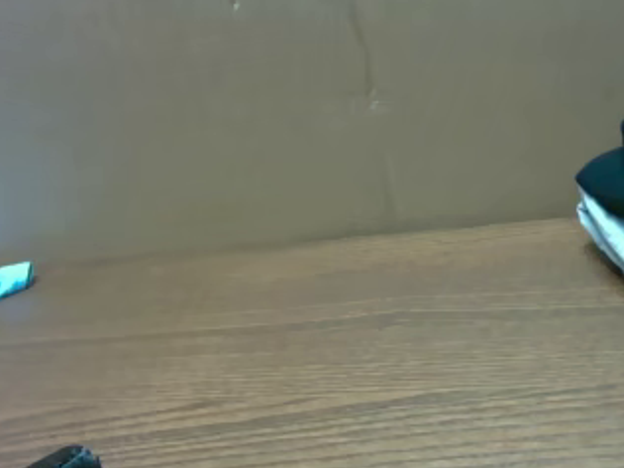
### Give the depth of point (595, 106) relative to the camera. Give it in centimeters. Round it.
Maybe 55 cm.

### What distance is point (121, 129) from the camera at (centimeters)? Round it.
Estimated at 67 cm.

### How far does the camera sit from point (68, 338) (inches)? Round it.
Roughly 23 in from the viewpoint.

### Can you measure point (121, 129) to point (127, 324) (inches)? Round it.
It's about 8 in.

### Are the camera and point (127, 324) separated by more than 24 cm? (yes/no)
yes

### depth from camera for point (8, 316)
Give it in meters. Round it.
Approximately 0.67 m.

